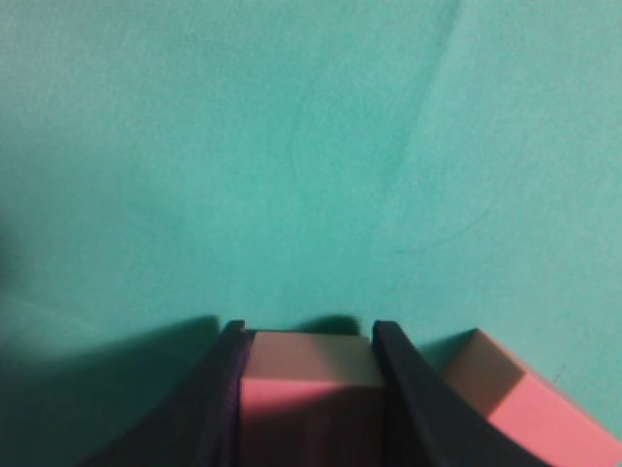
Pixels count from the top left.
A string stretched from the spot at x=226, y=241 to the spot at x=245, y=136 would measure three centimetres.
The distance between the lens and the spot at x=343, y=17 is thirteen centimetres.
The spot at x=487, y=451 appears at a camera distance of seven centimetres.
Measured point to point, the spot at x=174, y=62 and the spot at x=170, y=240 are five centimetres apart.
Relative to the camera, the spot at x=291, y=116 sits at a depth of thirteen centimetres.
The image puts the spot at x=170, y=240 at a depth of thirteen centimetres.
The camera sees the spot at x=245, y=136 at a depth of thirteen centimetres.
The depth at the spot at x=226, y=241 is thirteen centimetres.
